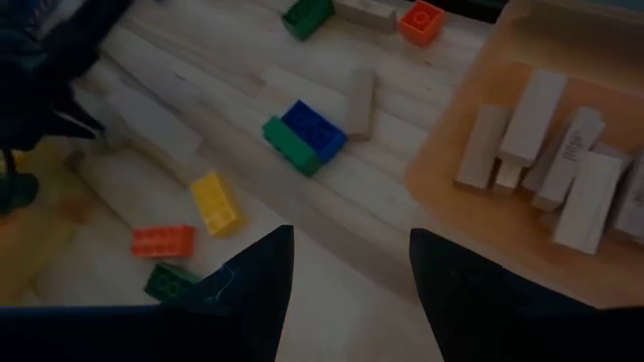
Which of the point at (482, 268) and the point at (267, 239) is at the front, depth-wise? When the point at (482, 268) and the point at (267, 239) are compared by distance to the camera, the closer is the point at (482, 268).
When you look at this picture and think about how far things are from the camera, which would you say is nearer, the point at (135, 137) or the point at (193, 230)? Of the two, the point at (135, 137) and the point at (193, 230), the one nearest the camera is the point at (193, 230).
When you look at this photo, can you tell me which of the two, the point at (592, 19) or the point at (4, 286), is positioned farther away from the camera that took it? Of the pair the point at (592, 19) and the point at (4, 286), the one farther out is the point at (4, 286).
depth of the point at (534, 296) The point at (534, 296) appears at a camera distance of 6.2 centimeters.
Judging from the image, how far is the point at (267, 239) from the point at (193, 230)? The direct distance between the point at (267, 239) and the point at (193, 230) works out to 28.9 centimeters.
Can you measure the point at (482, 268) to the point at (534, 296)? The vector from the point at (482, 268) to the point at (534, 296) has a length of 1.3 centimeters.
